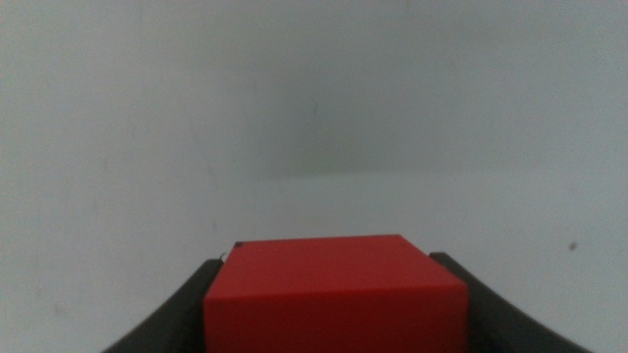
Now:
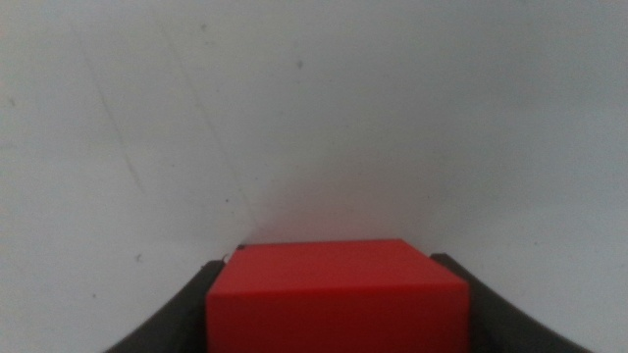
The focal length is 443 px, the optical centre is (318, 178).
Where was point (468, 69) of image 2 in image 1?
[420, 108]
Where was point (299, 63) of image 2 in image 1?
[315, 104]
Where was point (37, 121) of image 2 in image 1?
[150, 139]
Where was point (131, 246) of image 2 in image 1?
[209, 219]
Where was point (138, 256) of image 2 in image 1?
[213, 226]
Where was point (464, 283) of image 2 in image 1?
on the gripper
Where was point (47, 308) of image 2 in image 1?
[154, 260]
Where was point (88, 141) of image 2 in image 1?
[182, 153]
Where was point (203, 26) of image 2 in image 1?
[255, 81]
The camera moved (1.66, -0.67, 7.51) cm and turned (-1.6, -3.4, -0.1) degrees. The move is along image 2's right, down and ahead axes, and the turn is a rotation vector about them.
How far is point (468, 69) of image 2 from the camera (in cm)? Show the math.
In image 1: (420, 108)
Lens distortion: small
With the camera's turn undone = (420, 108) rotated by (1.6, 3.4, 0.1) degrees = (449, 94)
Disparity in y = 94 - 69 = 25 px
Pixels from centre = 94 - 178 = -84 px
Depth = (focal length · move down - pixels from centre · move ahead) / disparity = (443 · (-0.67) - (-84) · 7.51) / 25 = (-296.81 - (-630.84)) / 25 = 334.03 / 25 = 13.4 cm
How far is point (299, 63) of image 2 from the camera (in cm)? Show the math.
In image 1: (315, 104)
Lens distortion: small
With the camera's turn undone = (315, 104) rotated by (1.6, 3.4, 0.1) degrees = (342, 91)
Disparity in x = 342 - 299 = 43 px
Pixels from centre = 342 - 318 = 24 px
Depth = (focal length · move right - pixels from centre · move ahead) / disparity = (443 · 1.66 - 24 · 7.51) / 43 = (735.38 - 180.24) / 43 = 555.14 / 43 = 12.9 cm
